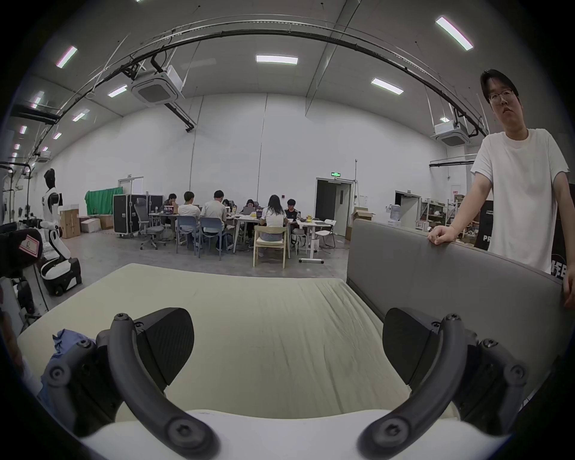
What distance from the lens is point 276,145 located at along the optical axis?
5646 millimetres

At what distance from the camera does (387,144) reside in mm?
6001

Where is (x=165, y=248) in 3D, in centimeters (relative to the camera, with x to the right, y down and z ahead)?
(-280.3, 41.9, 327.5)

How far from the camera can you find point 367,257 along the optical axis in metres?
1.03

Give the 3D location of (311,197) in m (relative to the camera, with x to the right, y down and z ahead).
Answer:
(0.892, -1.194, 6.058)

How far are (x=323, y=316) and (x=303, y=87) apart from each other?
274.31 inches

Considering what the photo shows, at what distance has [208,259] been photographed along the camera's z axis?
302.3cm

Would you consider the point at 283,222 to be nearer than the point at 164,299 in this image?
No

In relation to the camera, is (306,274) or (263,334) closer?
(263,334)

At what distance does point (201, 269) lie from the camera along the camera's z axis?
2.52 metres

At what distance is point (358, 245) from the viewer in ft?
3.80

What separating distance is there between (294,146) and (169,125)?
17.328ft

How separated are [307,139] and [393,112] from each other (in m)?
4.13

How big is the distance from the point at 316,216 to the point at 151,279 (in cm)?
645.7

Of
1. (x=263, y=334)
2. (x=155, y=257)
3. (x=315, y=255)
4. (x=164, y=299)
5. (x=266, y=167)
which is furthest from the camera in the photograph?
(x=266, y=167)

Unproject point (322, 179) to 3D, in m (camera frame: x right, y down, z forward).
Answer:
(1.317, -1.879, 6.027)

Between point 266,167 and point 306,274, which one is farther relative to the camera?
point 266,167

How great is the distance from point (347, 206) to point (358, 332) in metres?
6.28

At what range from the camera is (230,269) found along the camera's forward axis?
2682mm

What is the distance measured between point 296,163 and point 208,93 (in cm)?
475.2

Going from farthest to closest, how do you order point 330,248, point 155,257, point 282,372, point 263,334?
point 330,248 → point 155,257 → point 263,334 → point 282,372

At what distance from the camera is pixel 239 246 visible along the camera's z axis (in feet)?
13.58

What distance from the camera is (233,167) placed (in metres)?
5.62
